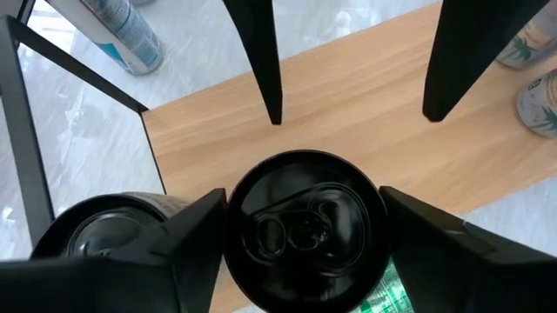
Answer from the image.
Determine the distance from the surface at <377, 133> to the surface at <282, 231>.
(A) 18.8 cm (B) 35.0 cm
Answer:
(A)
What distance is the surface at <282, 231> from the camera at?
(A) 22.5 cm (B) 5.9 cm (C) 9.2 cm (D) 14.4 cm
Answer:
(C)
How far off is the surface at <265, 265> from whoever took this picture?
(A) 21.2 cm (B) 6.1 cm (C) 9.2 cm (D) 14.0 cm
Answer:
(C)
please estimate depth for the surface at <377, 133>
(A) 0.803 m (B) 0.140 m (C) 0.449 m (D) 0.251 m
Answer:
(D)
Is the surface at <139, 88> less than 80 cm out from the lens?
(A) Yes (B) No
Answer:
(A)
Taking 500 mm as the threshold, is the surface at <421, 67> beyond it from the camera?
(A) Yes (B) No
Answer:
(B)
